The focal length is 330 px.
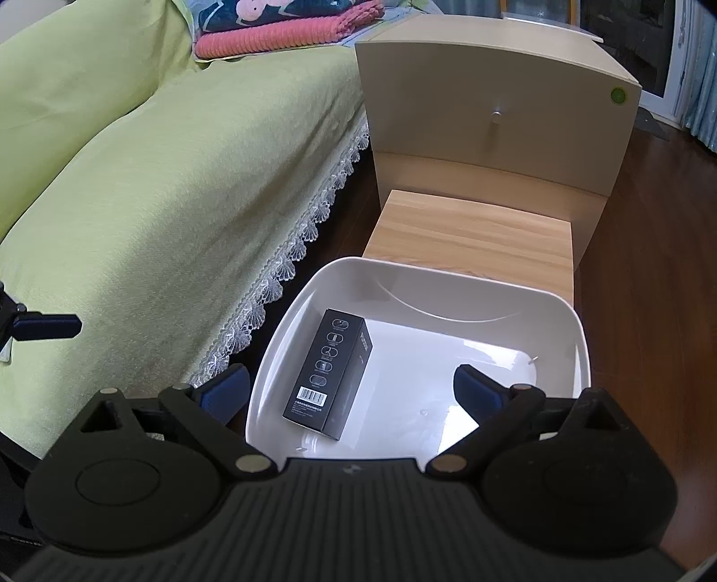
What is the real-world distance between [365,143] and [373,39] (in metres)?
0.455

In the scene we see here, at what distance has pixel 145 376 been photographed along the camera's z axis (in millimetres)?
349

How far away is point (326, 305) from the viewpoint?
38.9cm

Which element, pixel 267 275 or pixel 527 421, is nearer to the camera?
pixel 527 421

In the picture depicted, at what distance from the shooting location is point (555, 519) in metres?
0.038

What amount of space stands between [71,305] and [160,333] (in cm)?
12.4

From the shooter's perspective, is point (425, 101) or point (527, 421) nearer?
point (527, 421)

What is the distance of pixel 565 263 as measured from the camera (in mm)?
442

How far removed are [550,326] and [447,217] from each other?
0.858ft

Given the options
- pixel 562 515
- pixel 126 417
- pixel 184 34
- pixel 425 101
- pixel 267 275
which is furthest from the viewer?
pixel 184 34

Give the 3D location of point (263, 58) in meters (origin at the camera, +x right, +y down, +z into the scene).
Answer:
(-0.229, -0.602, 0.703)

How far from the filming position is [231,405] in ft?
0.368

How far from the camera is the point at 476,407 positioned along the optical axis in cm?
10.9

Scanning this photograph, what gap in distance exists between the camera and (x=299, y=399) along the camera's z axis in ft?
1.085

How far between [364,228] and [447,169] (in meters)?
0.401

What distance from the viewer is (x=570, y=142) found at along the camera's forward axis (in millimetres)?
395

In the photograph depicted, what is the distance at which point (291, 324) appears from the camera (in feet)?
1.131

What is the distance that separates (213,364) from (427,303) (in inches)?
12.50

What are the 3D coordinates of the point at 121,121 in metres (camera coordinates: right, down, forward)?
(-0.606, -0.444, 0.649)

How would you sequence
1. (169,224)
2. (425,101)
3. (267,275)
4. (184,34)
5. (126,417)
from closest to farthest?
(126,417)
(169,224)
(425,101)
(267,275)
(184,34)

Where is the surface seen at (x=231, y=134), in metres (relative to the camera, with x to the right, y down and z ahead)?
(-0.178, -0.229, 0.437)

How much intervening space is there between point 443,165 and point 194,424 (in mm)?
555
